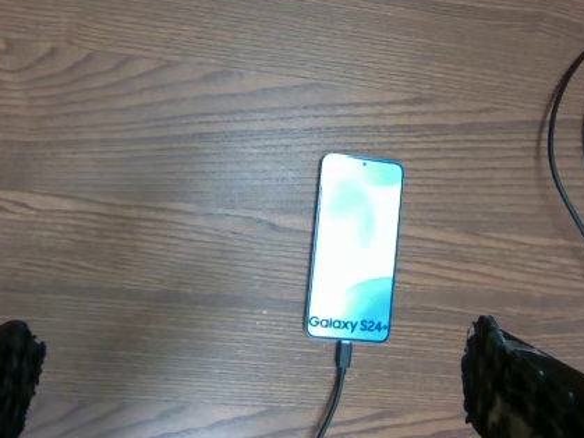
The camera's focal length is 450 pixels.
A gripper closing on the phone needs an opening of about 7.4 centimeters.
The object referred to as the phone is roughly 15.8 centimeters long.
